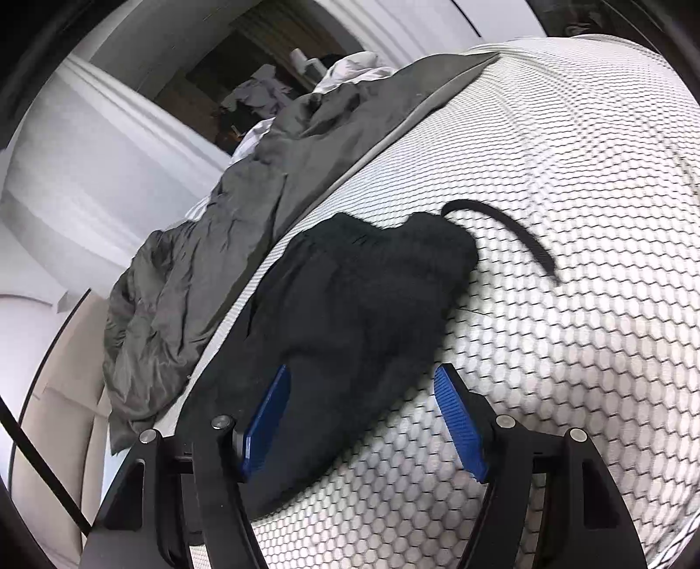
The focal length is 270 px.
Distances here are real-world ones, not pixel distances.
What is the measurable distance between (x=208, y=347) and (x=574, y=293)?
0.636m

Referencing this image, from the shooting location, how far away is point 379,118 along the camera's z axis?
39.3 centimetres

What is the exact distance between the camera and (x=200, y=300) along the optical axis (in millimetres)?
562

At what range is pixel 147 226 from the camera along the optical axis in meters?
1.425

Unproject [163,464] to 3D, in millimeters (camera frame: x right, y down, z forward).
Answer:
(-56, 48, 51)

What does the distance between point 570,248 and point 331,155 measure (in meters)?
0.426

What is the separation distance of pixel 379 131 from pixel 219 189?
59.2cm

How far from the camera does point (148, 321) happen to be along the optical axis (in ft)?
2.106

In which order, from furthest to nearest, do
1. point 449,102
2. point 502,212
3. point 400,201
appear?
point 449,102 > point 400,201 > point 502,212

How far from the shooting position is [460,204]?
205 mm

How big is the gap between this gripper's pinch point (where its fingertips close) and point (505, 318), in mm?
84

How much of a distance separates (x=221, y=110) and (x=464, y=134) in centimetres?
385.7

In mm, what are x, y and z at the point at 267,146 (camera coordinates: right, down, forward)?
(-253, -421, 631)

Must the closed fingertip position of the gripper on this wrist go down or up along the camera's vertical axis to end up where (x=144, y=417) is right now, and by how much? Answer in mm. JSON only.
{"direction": "down", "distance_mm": 365}

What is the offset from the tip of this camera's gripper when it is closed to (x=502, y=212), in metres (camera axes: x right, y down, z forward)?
(0.104, -0.099, 0.041)

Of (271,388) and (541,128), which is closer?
(271,388)

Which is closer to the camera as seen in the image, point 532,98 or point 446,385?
point 446,385

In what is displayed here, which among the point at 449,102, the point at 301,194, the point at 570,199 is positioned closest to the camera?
the point at 570,199

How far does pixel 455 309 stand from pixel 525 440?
10.7 cm

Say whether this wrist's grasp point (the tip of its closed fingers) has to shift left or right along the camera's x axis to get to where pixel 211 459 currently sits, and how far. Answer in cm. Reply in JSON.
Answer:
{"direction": "left", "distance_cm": 4.1}

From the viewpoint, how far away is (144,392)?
1.943ft

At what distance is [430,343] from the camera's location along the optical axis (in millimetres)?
146

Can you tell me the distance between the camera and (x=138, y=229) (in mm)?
1394

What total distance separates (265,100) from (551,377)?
384.9cm

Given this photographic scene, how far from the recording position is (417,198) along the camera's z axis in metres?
0.253

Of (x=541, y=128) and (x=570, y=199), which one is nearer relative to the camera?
(x=570, y=199)

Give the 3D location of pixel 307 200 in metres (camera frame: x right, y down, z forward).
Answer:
(-0.095, -0.182, 0.475)
